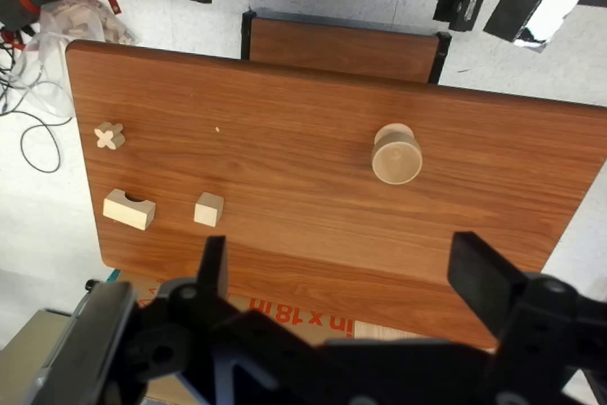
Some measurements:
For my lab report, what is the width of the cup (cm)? I'd put it at 4.6 centimeters.
